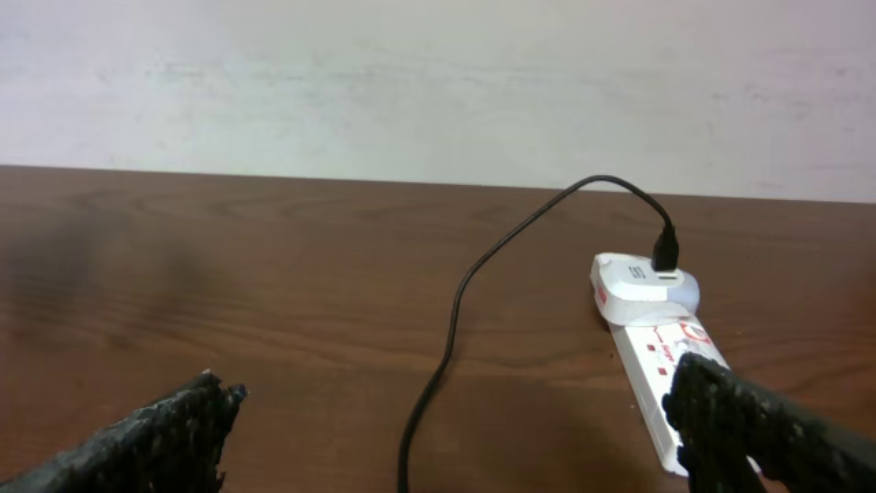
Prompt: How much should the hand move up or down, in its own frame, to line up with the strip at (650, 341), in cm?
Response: down: 12.2

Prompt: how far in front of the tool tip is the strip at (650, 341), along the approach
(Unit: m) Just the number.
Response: 0.187

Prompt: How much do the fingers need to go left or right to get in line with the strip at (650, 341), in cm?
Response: right: 15.3

